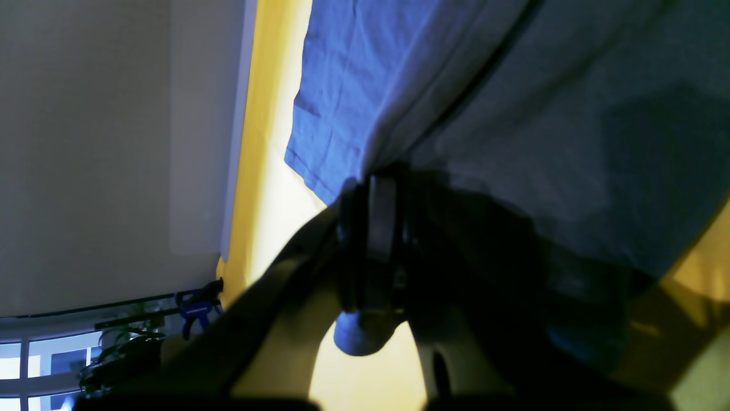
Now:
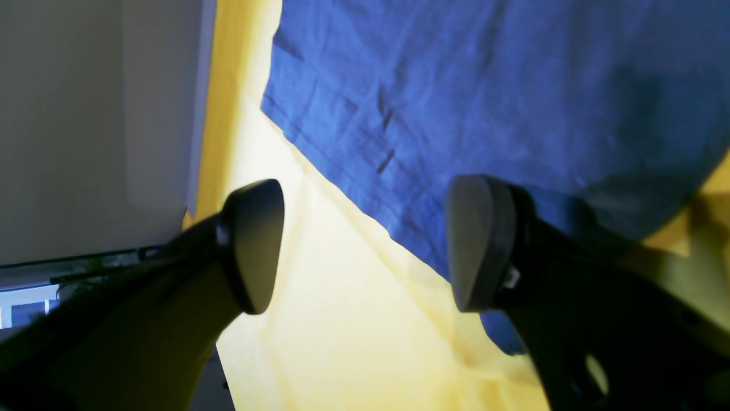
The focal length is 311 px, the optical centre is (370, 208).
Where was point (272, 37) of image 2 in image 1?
[294, 99]
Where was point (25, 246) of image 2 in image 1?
[77, 293]
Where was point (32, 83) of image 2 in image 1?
[94, 148]
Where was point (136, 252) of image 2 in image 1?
[174, 297]
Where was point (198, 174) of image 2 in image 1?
[231, 222]
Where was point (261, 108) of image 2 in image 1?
[285, 160]
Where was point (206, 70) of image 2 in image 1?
[240, 129]
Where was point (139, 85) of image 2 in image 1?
[182, 145]
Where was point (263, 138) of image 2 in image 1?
[287, 187]
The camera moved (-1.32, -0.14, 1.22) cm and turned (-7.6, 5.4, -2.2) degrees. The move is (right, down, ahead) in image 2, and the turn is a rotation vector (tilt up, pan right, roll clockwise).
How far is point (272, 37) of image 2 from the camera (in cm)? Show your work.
Same point in image 1: (294, 99)
Lens distortion: small
Corrected for the turn = (294, 99) rotated by (7.6, -5.4, 2.2) degrees = (262, 42)
Parallax in x = 262 - 272 = -10 px
Pixels from centre = 262 - 370 = -108 px
Depth = (focal length · move right - pixels from centre · move ahead) / parallax = (311 · (-1.32) - (-108) · 1.22) / (-10) = (-410.52 - (-131.76)) / (-10) = -278.76 / (-10) = 27.9 cm
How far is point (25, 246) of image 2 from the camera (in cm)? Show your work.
Same point in image 1: (77, 293)
Lens distortion: too large to triangulate
Depth by eye ≈ 54.3 cm
